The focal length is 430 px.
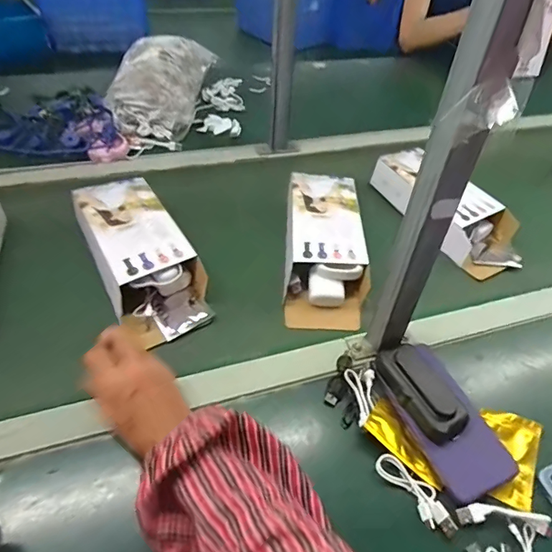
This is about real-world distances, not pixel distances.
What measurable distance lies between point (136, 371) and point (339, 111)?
967 mm

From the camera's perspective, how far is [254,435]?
0.40m

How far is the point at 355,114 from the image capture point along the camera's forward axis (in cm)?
119.4

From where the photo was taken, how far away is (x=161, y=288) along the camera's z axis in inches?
21.64

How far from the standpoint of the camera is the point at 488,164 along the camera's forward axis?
78.6cm

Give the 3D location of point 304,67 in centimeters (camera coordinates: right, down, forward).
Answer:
(7.0, -49.7, 101.9)

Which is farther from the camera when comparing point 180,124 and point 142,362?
point 180,124

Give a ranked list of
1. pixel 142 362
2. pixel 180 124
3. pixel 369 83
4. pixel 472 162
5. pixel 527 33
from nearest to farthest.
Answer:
1. pixel 527 33
2. pixel 472 162
3. pixel 142 362
4. pixel 180 124
5. pixel 369 83

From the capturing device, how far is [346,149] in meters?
0.80

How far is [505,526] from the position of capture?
0.39 meters

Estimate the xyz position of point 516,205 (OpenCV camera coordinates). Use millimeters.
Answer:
(446, -131, 780)

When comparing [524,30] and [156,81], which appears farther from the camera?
[156,81]

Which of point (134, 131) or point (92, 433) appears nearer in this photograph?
point (92, 433)

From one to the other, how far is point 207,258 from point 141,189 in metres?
0.28

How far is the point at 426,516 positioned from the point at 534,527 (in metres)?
0.10

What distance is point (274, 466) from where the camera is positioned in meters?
0.40

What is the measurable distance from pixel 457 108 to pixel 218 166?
52.5 centimetres

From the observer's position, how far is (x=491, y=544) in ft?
1.25

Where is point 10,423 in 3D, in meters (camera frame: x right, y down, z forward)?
(-0.258, 0.143, 0.441)

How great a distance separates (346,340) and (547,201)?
0.53 m

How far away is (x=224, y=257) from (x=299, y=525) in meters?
0.61

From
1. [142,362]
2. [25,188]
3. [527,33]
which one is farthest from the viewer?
[25,188]

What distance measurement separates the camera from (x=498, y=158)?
0.78 meters
